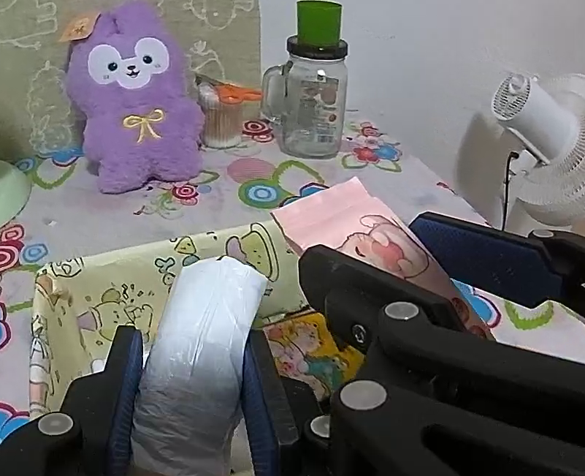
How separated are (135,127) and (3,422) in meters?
0.316

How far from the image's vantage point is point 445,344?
7.7 centimetres

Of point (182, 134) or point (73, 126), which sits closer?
point (182, 134)

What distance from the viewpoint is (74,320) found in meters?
0.248

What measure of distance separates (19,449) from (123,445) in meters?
0.022

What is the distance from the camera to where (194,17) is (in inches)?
20.29

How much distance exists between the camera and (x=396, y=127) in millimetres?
759

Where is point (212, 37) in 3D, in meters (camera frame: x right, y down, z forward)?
(-0.096, -0.261, 0.540)

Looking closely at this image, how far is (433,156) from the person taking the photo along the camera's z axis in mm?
841

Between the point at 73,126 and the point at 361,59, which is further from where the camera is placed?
the point at 361,59

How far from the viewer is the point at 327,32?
466mm

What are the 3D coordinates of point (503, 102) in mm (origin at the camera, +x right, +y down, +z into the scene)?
(373, -221, 687)

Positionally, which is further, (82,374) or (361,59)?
(361,59)

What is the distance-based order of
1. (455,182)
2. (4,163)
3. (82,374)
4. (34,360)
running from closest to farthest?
(34,360) → (82,374) → (4,163) → (455,182)

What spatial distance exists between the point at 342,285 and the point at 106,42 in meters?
0.443

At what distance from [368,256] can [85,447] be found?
0.315ft

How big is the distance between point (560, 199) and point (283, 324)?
2.164ft

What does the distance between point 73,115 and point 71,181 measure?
0.107 metres

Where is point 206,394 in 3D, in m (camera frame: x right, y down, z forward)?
(-0.019, 0.038, 0.102)

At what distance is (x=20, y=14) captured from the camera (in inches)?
16.29

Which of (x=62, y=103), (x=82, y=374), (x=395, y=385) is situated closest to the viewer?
(x=395, y=385)

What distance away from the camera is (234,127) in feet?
1.812

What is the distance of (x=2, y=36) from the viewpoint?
419 millimetres
